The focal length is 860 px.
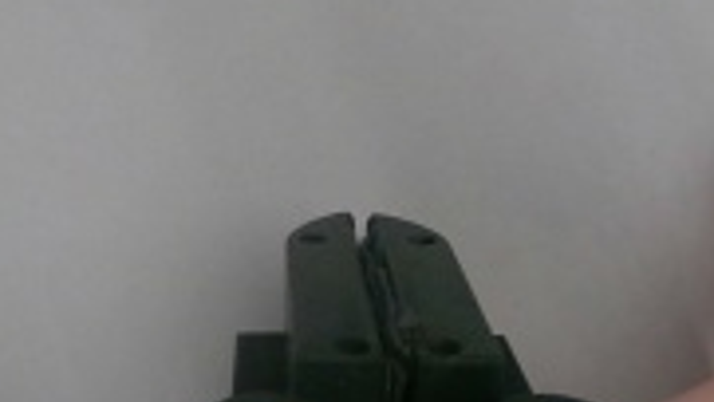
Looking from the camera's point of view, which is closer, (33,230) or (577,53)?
(33,230)

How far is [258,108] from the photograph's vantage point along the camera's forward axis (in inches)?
4.72

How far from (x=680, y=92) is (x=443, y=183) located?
0.130 feet

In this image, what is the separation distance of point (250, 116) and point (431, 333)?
5.6 cm

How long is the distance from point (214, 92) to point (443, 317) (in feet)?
0.189

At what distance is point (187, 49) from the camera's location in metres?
0.121

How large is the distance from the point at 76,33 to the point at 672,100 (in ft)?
0.285

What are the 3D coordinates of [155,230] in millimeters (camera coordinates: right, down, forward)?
(-27, 4, 112)

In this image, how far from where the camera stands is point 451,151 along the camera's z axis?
0.123m

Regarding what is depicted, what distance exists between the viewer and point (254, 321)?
112mm

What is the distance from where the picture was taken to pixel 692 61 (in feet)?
0.438

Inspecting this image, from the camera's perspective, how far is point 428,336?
73 millimetres

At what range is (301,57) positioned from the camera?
12.3cm

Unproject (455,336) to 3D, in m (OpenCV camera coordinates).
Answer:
(0.008, 0.012, 0.073)

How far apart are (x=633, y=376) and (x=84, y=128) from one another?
0.081 meters

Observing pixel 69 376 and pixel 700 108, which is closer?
pixel 69 376

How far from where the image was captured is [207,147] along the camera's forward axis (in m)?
0.117

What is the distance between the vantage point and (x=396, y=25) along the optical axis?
12.7cm

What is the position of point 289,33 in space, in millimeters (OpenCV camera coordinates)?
(-10, -24, 124)

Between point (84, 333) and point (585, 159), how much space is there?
73 millimetres
